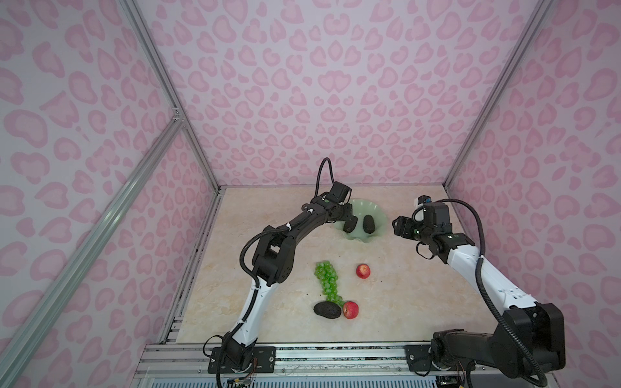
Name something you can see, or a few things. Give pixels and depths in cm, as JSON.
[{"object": "aluminium corner post", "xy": [494, 96], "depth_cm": 89.1}]
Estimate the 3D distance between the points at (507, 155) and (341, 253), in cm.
72.4
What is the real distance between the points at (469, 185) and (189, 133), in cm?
125.0
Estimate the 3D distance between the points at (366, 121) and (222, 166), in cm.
70.8
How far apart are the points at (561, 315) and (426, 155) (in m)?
0.841
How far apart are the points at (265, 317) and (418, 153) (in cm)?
94.5
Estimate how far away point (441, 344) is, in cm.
66.0
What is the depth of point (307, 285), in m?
0.907
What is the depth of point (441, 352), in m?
0.662
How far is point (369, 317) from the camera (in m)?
0.831
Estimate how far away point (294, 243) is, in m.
0.591
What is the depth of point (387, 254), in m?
0.983
